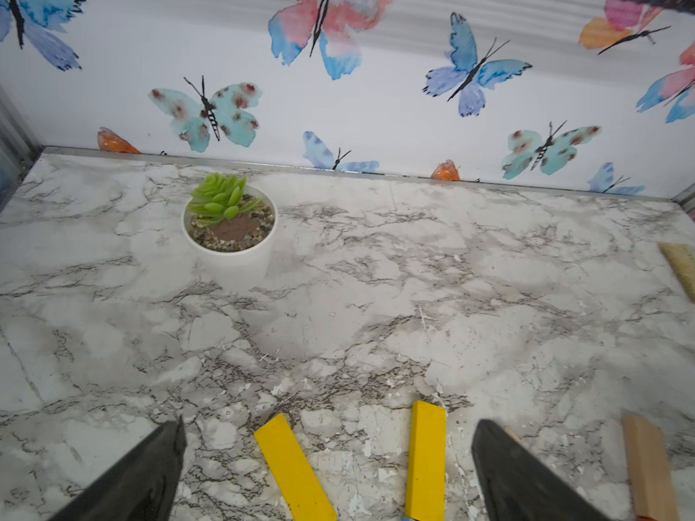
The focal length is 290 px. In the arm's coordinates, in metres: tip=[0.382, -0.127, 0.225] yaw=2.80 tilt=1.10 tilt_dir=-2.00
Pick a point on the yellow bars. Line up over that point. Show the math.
Yellow bars: at (293, 470)
Spot straight below the gripper: (284, 467)
Offset right in the image ≈ 0.007 m
Offset up in the image ≈ -0.003 m
Image right, in the arm's axes = (cos(yaw), sin(yaw)) = (cos(2.80), sin(2.80)) = (-0.942, 0.335)
Image up, in the arm's axes = (-sin(yaw), cos(yaw)) = (-0.335, -0.942)
Move = offset right * image right + offset up * image up = 0.007 * (-0.942, 0.335) + (-0.003) * (-0.335, -0.942) = (-0.006, 0.005) m
Goal = tip + move = (0.382, -0.127) + (-0.006, 0.005) = (0.376, -0.122) m
Distance to move = sqrt((-0.006)^2 + 0.005^2) = 0.008 m
Lined up before the move (within 0.02 m)? 0.008 < 0.02, so yes
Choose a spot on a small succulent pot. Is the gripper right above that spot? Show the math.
Small succulent pot: at (233, 230)
Spot straight below the gripper: (284, 467)
Offset right in the image ≈ -0.066 m
Offset up in the image ≈ 0.175 m
Image right, in the arm's axes = (cos(yaw), sin(yaw)) = (cos(2.80), sin(2.80)) = (-0.942, 0.335)
Image up, in the arm's axes = (-sin(yaw), cos(yaw)) = (-0.335, -0.942)
Move = offset right * image right + offset up * image up = -0.066 * (-0.942, 0.335) + 0.175 * (-0.335, -0.942) = (0.004, -0.187) m
Goal = tip + move = (0.382, -0.127) + (0.004, -0.187) = (0.386, -0.314) m
Distance to move = sqrt(0.004^2 + (-0.187)^2) = 0.187 m
Lined up (within 0.02 m)? 0.187 >= 0.02, so no
